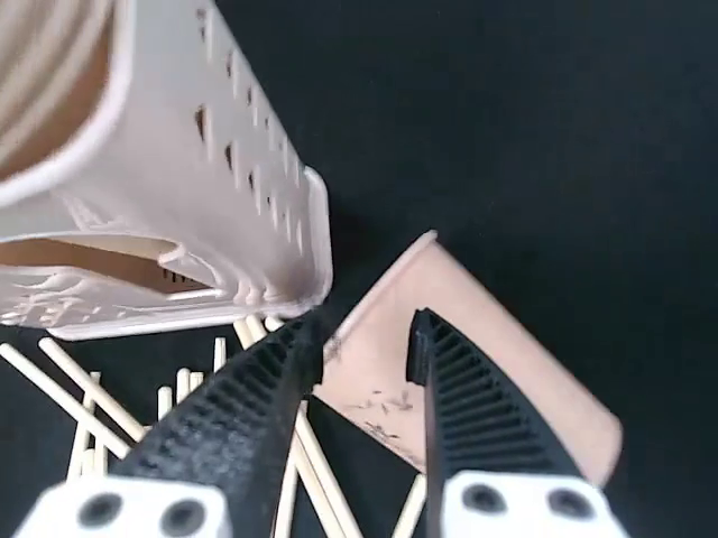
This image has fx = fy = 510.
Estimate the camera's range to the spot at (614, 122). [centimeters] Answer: 21.8 cm
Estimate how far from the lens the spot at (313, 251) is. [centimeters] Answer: 22.3 cm
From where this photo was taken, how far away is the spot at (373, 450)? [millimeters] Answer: 209 mm
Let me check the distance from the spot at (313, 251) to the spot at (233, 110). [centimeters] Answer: 9.8 cm
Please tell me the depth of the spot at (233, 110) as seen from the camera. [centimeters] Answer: 13.2 cm
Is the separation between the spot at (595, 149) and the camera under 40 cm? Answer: yep
